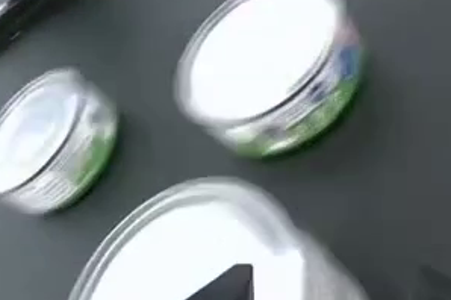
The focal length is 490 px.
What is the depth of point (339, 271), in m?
0.191
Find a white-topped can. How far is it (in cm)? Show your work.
Location: (46, 147)
Edge pixels: (5, 201), (94, 86)
Apparent span = √((94 - 5)² + (201 - 86)²) = 145 px
Actual span ≈ 8.4 cm
Distance from the camera = focal length × actual span / apparent span = 490 × 8.4 / 145 = 28.4 cm
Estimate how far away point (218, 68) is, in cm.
22.8
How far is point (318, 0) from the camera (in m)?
0.215
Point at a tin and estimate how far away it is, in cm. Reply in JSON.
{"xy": [271, 64], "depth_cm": 21.3}
